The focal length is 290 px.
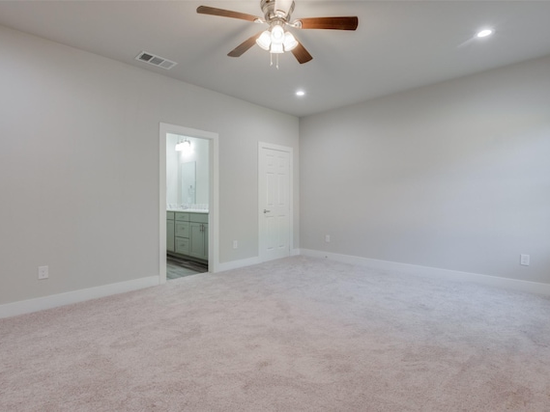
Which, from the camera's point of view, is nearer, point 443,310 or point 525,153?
point 443,310

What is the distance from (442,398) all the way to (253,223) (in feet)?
11.9

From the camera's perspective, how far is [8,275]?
2.72 meters

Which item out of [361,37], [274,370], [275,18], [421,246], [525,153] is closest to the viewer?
[274,370]

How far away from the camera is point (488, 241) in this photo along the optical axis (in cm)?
356

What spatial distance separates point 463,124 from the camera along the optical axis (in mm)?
3744

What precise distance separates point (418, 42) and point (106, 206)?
377 centimetres

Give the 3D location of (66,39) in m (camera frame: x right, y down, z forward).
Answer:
(-2.07, -1.66, 2.90)

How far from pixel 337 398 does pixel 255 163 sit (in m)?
3.85

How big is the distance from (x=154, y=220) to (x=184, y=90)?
1.82 metres

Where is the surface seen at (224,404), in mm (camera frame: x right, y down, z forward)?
(-265, 1053, 1523)

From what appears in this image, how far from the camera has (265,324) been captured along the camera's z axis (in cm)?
249

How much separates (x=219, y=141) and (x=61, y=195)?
213 centimetres

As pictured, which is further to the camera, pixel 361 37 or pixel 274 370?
pixel 361 37

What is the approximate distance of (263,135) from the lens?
501cm

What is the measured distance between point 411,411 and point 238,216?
3545 mm

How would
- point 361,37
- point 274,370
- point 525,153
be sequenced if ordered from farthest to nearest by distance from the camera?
point 525,153, point 361,37, point 274,370

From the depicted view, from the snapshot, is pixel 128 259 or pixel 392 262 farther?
pixel 392 262

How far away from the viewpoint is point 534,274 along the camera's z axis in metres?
3.27

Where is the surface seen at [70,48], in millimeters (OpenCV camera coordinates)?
(-2142, -1649, 3048)

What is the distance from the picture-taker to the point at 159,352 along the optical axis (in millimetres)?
2042

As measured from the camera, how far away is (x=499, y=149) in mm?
3482

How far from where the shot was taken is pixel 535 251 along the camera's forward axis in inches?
128
